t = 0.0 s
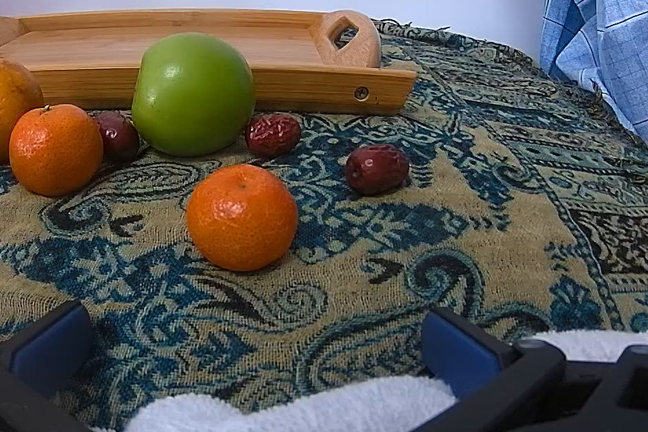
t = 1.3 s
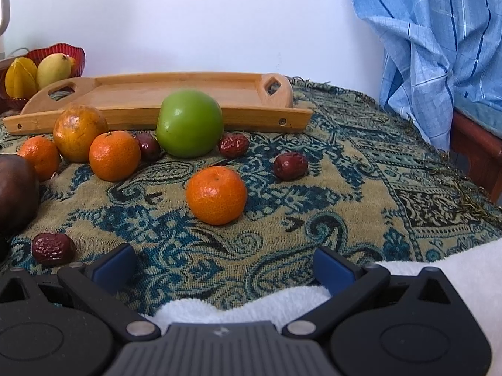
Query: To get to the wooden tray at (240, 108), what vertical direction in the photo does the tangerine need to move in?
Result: up
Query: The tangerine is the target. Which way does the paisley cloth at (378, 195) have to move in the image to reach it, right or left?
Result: left
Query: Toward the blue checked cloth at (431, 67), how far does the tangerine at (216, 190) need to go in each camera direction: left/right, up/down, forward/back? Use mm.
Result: 402 right, 227 up and 218 forward
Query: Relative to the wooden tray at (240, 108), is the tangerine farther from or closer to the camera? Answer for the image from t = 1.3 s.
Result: closer
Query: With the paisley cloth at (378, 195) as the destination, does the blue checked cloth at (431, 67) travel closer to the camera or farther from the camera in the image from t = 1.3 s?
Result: closer
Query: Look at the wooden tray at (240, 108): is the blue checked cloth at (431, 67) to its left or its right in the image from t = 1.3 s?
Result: right
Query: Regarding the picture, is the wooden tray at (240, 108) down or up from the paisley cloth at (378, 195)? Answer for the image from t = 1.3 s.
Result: up
